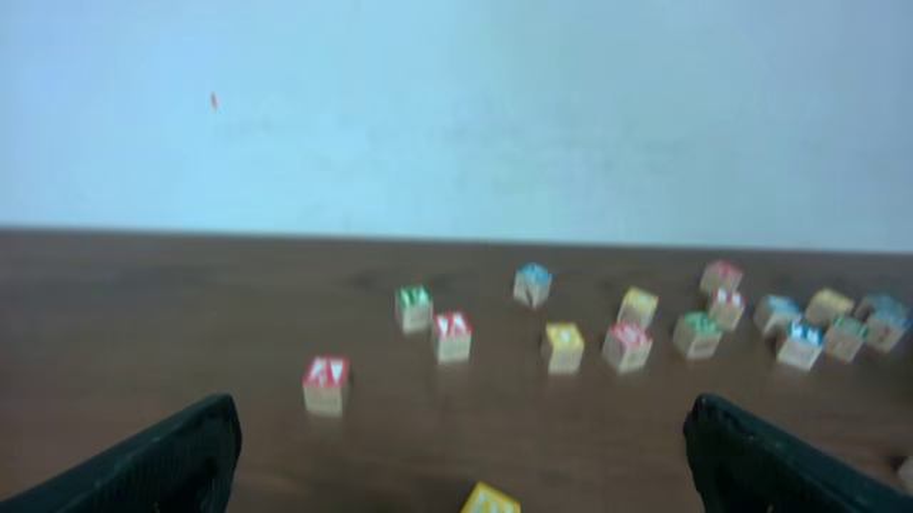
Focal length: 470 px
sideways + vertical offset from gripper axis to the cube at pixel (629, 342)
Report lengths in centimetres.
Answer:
In the gripper frame, pointing the fingers straight at the cube at pixel (629, 342) calls for a shift of 15.6 cm to the right and 18.4 cm down.
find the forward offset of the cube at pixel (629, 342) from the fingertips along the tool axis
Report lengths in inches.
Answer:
About 10.8 in, forward only.
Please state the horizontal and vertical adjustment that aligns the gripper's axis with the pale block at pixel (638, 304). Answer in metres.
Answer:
The gripper should go 0.184 m to the right and 0.181 m down.
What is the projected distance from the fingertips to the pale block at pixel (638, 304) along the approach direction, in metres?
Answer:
It's 0.336 m.
